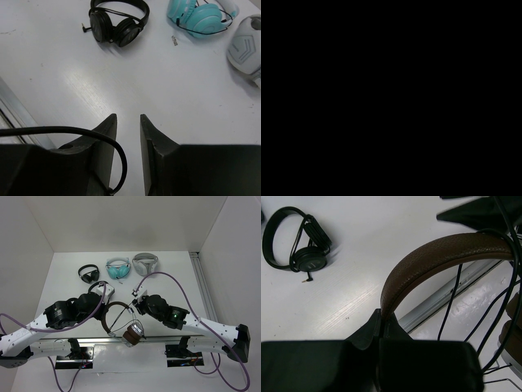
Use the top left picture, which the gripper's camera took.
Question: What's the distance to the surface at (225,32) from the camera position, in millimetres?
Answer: 456

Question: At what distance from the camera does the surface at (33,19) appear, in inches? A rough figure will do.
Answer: 16

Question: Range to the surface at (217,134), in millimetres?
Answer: 369

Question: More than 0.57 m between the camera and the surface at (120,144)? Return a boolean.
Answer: false

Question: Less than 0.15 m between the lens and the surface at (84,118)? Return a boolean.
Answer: false

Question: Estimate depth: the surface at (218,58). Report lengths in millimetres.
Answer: 428

